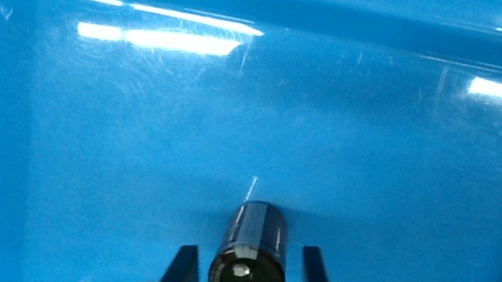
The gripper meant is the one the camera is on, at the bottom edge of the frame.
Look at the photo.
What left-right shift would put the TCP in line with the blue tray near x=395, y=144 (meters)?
Maybe 0.068 meters right.
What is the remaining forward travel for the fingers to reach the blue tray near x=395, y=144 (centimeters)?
Estimated 1.5 centimeters.
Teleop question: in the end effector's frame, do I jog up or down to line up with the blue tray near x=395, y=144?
Move up.
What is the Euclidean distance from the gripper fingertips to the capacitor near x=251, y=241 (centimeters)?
3.0 centimeters, roughly.
